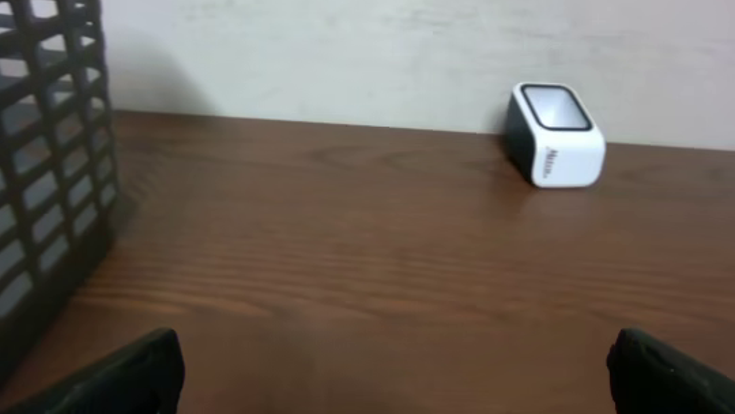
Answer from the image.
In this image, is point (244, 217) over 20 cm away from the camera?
yes
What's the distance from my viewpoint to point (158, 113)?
~59.4 cm
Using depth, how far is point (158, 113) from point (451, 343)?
~49.2 cm
